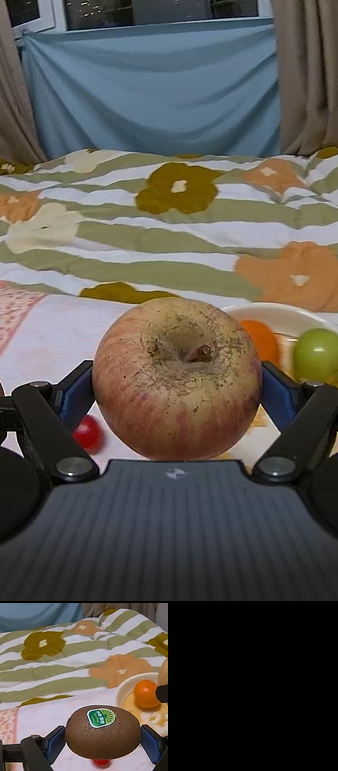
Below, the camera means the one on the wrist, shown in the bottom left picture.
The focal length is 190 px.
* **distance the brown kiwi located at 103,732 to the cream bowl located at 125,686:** 28.5cm
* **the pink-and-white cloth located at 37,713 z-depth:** 38.6cm
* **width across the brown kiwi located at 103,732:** 5.7cm
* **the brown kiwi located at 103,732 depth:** 12.7cm
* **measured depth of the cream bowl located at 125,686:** 40.6cm
